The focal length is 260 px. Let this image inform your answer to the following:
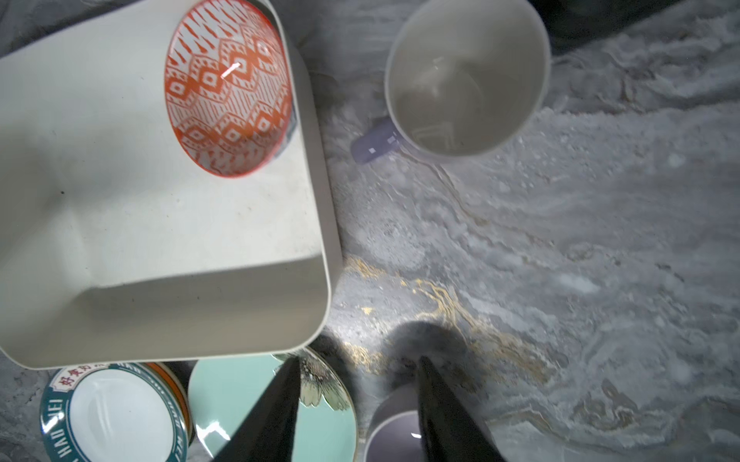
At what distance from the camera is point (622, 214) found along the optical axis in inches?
8.52

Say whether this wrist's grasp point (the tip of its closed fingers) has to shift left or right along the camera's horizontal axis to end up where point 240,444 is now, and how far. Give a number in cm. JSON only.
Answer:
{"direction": "left", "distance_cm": 2.6}

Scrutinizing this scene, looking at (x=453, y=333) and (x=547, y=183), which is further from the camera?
(x=453, y=333)

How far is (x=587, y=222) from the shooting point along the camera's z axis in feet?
0.727

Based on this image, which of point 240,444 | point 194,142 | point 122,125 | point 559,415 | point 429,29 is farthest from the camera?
point 122,125

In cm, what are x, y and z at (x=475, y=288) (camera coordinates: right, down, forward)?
(11.2, 5.7, 24.7)

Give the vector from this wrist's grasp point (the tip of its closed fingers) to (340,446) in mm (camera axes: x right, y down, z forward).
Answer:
(-19, 184, 197)

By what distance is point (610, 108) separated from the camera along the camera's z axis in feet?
0.677

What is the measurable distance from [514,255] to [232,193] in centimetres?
28.2

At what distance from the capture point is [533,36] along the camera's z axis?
13.7 cm

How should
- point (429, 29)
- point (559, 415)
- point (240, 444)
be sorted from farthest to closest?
1. point (559, 415)
2. point (429, 29)
3. point (240, 444)

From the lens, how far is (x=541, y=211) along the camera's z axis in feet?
0.743

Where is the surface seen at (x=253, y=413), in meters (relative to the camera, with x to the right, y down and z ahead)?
(-0.028, 0.047, 0.068)

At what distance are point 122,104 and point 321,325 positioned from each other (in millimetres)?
307

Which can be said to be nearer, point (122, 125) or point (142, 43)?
point (142, 43)

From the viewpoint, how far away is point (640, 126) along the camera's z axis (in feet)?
0.672

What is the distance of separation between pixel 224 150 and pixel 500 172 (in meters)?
0.246

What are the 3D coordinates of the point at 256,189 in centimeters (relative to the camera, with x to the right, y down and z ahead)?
(-10.4, -3.4, 26.6)

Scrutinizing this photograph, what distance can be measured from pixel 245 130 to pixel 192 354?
0.194 meters

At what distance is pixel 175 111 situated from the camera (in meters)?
0.214

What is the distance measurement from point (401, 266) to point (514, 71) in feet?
0.551

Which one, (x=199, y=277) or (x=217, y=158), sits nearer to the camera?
(x=217, y=158)

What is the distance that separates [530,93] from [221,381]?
391mm

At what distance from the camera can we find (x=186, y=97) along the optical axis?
0.218 metres

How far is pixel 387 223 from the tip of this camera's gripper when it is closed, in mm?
168

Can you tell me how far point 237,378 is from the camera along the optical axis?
310 mm

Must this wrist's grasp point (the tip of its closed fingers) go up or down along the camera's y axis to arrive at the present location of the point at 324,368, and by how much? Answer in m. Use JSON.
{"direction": "down", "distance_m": 0.089}
